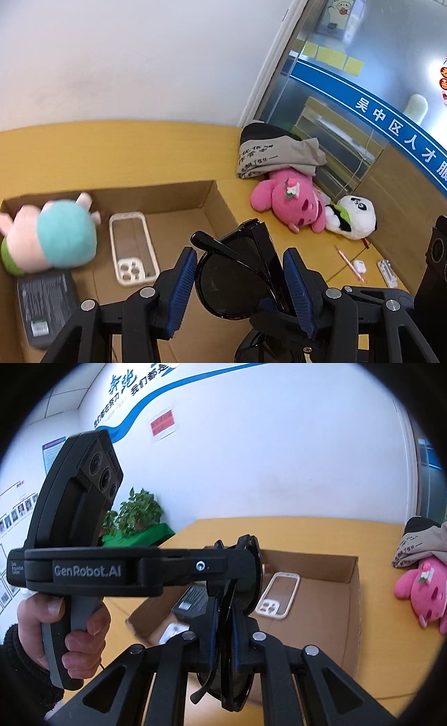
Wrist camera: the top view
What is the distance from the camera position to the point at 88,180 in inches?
17.46

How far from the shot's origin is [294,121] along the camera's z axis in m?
0.93

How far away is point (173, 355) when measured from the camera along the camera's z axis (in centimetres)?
22.1

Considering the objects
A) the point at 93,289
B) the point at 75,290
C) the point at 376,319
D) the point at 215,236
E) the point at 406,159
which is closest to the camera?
the point at 376,319

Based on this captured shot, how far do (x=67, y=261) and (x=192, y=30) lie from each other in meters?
0.78

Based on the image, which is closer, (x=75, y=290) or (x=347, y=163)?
(x=75, y=290)

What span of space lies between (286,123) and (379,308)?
1.00 meters

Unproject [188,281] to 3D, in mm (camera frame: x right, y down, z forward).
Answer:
(-18, 49, 95)

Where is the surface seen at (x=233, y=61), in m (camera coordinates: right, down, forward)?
(0.037, -0.513, 0.793)

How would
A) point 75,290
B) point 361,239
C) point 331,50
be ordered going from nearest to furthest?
point 75,290
point 361,239
point 331,50

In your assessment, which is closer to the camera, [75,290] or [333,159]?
[75,290]

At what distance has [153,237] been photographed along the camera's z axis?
1.248ft

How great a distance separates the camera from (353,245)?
0.57m

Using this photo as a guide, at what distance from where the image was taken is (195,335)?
0.26 meters

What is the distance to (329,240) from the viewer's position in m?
0.55

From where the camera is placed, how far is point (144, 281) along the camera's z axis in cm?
29.9

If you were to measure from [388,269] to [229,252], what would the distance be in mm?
701

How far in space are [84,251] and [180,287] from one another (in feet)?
0.85

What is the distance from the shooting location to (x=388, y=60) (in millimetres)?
499

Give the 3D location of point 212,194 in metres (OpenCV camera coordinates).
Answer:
(-0.024, 0.028, 0.450)

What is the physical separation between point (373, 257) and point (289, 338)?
2.239ft

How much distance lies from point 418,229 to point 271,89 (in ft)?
2.90
